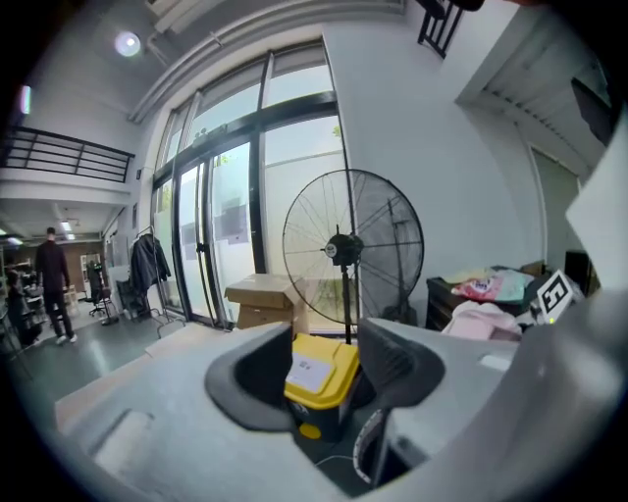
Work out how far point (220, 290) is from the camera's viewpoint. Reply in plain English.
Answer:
The z-distance from the camera to point (220, 290) is 5.3 feet.
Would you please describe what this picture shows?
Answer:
A wide-angle view from a gripper shows a bright, high-ceilinged indoor space with tall glass doors, a large fan, cardboard boxes, a bin and a person standing off to the left.
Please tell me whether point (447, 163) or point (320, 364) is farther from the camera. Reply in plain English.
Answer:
Comparing point (447, 163) with point (320, 364), the object at greater depth is point (447, 163).
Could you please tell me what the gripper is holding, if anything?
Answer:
The gripper doesn't appear to be holding anything.
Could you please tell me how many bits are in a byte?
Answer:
Eight bits
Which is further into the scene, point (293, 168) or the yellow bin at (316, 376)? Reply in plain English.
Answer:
Looking at point (293, 168) and the yellow bin at (316, 376), the one further back is point (293, 168).
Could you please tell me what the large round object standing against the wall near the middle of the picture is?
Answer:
It is a large black pedestal fan.
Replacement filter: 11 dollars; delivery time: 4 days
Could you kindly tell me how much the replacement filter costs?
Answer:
The replacement filter costs 11 dollars.
